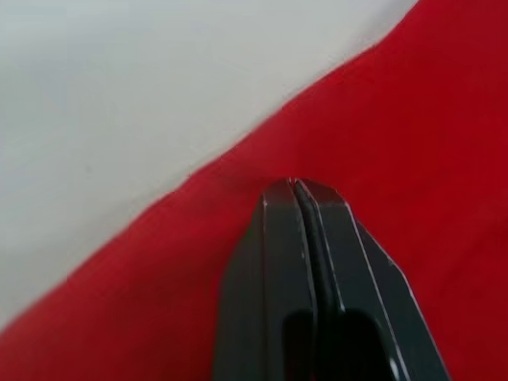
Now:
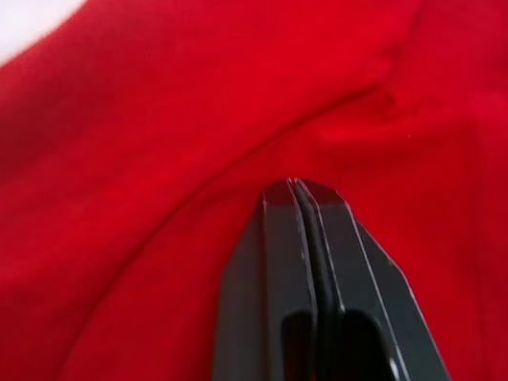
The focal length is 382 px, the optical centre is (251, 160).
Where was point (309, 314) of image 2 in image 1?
on the gripper
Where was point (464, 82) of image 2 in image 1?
out of view
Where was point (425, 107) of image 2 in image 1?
out of view
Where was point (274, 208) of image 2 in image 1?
on the gripper
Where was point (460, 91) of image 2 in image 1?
out of view
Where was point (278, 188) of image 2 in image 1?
on the gripper
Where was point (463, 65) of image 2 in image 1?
out of view
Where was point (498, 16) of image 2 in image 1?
out of view
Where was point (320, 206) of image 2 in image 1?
on the gripper
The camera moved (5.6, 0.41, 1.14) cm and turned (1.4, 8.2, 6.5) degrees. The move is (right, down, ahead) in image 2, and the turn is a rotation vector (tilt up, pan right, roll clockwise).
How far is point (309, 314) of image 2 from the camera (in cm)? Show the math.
In image 1: it moves with the camera, so can't triangulate
Estimated depth ≈ 5.5 cm
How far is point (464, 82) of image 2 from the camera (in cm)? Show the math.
In image 1: out of view, so can't triangulate
Estimated depth ≈ 11.0 cm
